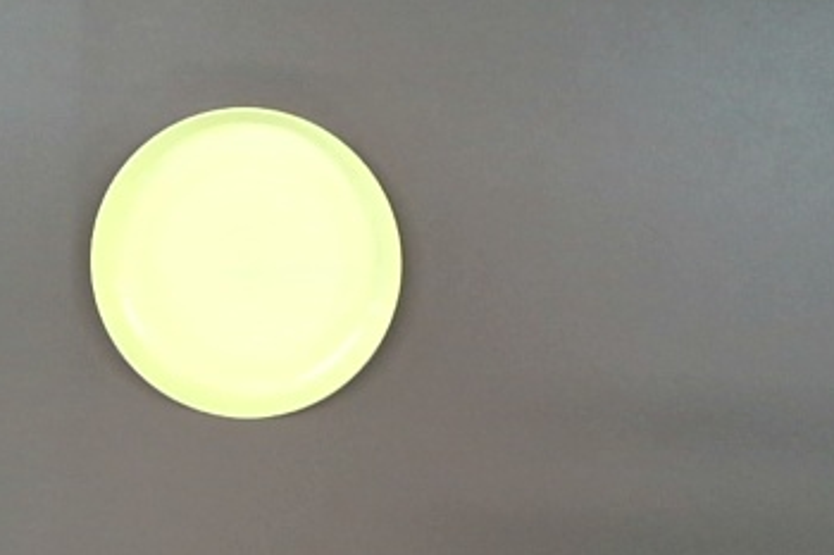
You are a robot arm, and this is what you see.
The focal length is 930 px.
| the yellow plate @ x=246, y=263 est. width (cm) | 18.5 |
